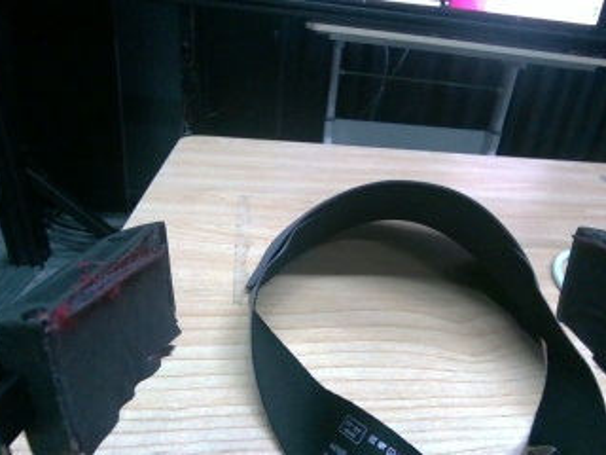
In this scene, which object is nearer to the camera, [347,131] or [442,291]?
[442,291]

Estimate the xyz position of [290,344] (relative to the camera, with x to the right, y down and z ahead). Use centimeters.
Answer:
(-0.6, 5.7, 20.0)

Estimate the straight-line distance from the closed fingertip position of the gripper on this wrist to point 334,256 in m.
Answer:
0.164

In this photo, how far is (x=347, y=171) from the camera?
442 millimetres

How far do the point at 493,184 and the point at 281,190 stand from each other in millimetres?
241

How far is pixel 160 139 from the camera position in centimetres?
146.2

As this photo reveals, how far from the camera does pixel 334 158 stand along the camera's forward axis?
482 mm

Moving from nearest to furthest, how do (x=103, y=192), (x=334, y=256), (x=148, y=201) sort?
(x=334, y=256) < (x=148, y=201) < (x=103, y=192)

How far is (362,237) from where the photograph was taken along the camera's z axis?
0.993 ft

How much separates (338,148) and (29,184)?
3.582ft

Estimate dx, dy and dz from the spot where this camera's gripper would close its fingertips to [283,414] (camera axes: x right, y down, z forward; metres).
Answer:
(-0.024, 0.064, 0.045)

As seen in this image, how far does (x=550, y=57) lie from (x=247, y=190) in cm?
123.1

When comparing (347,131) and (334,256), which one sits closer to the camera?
(334,256)

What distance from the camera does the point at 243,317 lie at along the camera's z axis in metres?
0.216

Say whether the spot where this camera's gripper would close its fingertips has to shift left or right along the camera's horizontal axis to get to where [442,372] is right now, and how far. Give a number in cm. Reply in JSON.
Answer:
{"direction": "right", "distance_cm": 4.9}

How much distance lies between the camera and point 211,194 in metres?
0.356

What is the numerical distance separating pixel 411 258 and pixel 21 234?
131.9 centimetres

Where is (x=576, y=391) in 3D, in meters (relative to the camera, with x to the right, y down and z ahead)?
(0.118, 0.071, 0.169)

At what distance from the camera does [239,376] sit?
0.594ft

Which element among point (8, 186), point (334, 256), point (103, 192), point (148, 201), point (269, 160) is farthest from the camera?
point (103, 192)

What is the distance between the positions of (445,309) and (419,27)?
108.0 centimetres

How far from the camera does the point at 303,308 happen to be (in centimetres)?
22.5

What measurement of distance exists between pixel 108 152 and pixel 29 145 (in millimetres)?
218

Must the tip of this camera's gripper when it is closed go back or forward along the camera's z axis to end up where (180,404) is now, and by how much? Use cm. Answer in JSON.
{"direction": "forward", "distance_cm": 5.3}

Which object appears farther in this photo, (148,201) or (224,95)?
(224,95)

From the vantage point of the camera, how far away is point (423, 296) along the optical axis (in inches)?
9.49

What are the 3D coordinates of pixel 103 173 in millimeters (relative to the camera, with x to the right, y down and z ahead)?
(-665, -180, 1412)
